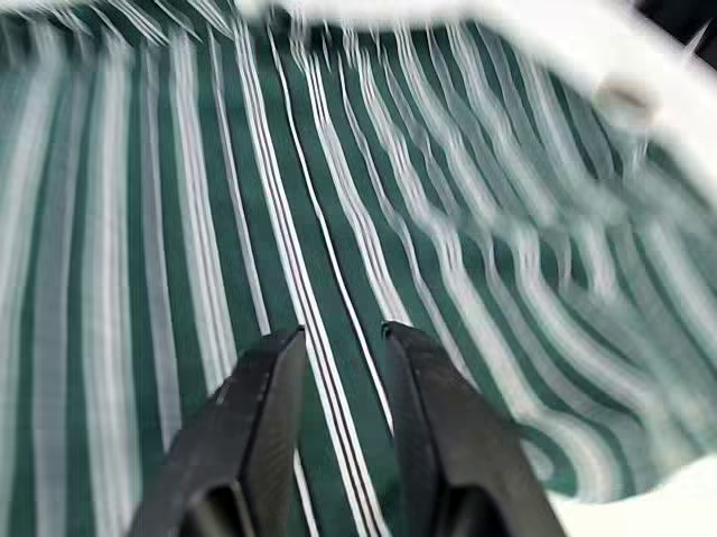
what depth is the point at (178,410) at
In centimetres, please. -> 14.8
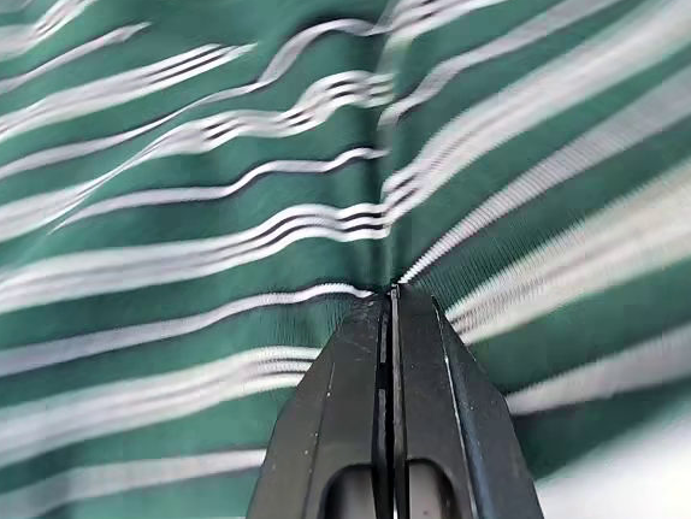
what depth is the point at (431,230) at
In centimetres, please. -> 9.9
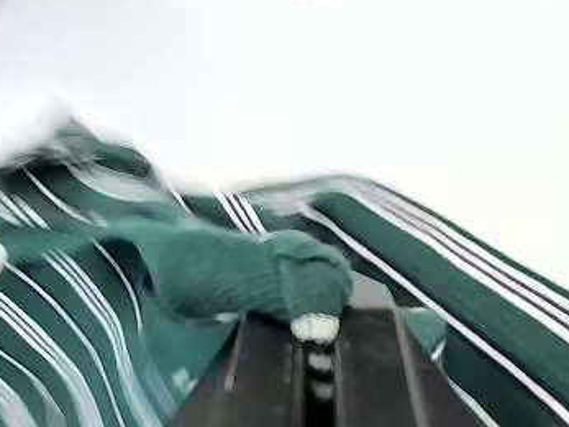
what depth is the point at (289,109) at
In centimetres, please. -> 27.9
